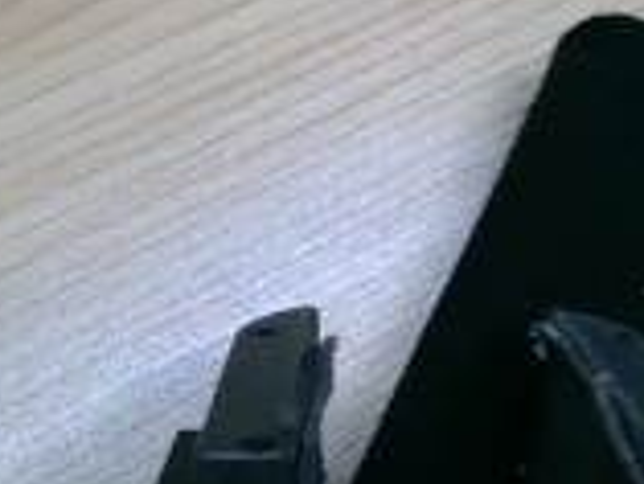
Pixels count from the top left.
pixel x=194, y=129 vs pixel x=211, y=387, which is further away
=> pixel x=194, y=129
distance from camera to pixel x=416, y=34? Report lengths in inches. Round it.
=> 6
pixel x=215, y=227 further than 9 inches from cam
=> No.
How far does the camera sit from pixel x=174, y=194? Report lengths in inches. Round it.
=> 5
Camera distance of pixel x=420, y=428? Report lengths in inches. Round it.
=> 4
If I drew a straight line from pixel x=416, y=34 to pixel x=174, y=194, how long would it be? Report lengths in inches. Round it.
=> 2
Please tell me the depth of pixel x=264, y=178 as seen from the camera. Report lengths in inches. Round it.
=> 5
